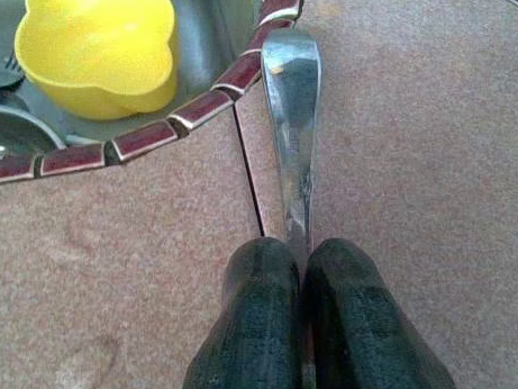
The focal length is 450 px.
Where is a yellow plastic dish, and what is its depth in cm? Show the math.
Location: (94, 34)
Opposite edges: (15, 45), (175, 45)
Size in the image = 175 - 15 = 160 px
Physical size ≈ 10.4 cm
Depth = focal length · physical size / size in the image = 450 · 10.4 / 160 = 29.2 cm
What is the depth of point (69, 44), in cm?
29.8
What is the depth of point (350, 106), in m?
0.140
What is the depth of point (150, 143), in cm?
13.2
